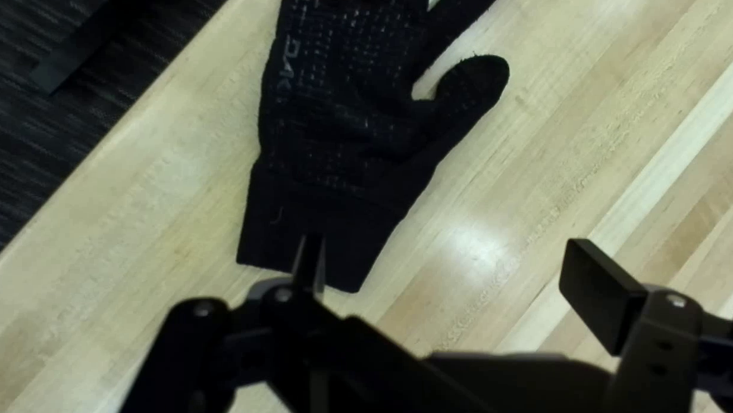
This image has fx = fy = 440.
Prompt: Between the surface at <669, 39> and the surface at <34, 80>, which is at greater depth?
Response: surface at <34, 80>

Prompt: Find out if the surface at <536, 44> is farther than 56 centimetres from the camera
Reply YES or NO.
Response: NO

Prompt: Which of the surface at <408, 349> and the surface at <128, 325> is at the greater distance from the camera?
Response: surface at <408, 349>

